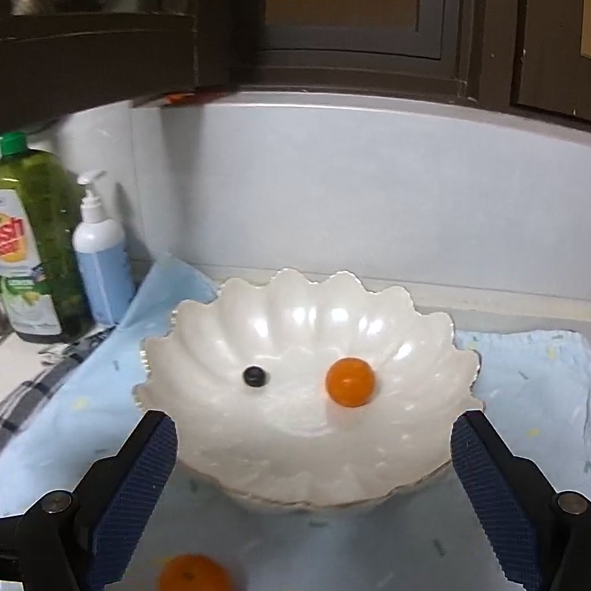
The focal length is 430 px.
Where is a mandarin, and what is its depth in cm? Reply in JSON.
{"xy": [196, 585], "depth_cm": 20.6}
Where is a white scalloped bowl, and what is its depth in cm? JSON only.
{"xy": [308, 374], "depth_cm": 41.3}
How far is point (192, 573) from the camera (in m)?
0.211
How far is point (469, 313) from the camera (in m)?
0.466
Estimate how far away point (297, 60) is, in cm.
48.5
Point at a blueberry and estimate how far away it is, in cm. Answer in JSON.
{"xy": [255, 375], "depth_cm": 39.2}
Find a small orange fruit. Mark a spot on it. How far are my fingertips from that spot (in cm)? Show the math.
Where the fingertips would meet: at (317, 413), depth ≈ 12.9 cm
Small orange fruit: at (350, 382), depth ≈ 36.5 cm
Ahead = object depth - fingertip depth = 36.5 - 12.9 = 23.6 cm
Right of the fingertips ≈ 3.1 cm
Down from the fingertips ≈ 3.9 cm
Distance = √(ahead² + right² + down²) = √(23.6² + 3.1² + 3.9²) = 24.1 cm
